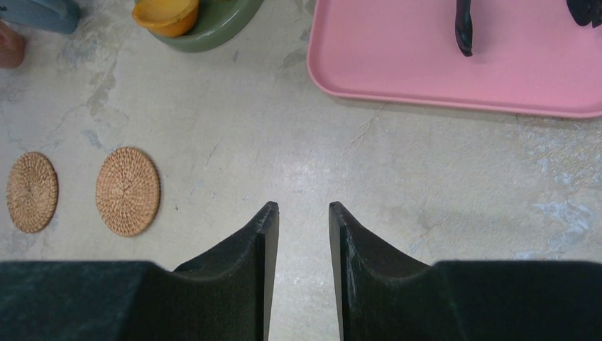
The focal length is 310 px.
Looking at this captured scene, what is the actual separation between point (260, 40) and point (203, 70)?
0.225 ft

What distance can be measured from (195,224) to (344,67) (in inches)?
8.13

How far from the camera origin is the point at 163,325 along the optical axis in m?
0.041

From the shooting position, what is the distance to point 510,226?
209 millimetres

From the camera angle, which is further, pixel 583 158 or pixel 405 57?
pixel 405 57

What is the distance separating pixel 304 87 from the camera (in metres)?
0.270

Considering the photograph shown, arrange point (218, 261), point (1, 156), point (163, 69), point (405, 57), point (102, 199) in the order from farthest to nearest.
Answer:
point (1, 156), point (102, 199), point (163, 69), point (405, 57), point (218, 261)

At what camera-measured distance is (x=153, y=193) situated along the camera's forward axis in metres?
0.326

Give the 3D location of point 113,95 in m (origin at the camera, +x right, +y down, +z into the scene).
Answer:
(-0.229, -0.095, 0.361)

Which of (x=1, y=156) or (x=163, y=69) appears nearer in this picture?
(x=163, y=69)

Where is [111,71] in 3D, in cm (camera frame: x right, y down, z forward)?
(-23.3, -12.4, 36.4)

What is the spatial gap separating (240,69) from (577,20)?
0.257m

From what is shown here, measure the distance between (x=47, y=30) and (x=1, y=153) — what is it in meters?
0.205

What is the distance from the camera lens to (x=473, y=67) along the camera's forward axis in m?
0.218

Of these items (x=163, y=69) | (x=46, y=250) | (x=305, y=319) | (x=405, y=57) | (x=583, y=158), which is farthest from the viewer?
(x=46, y=250)

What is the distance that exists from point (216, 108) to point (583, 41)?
0.288m

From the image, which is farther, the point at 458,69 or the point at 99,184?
the point at 99,184

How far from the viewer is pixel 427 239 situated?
228 mm

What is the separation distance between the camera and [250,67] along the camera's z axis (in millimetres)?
291

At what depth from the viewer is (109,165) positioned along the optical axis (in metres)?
0.354

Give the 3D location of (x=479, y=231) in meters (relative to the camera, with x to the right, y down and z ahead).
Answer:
(0.121, 0.039, 0.215)

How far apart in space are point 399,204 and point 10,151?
1.766 ft

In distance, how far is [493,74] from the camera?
0.214 meters
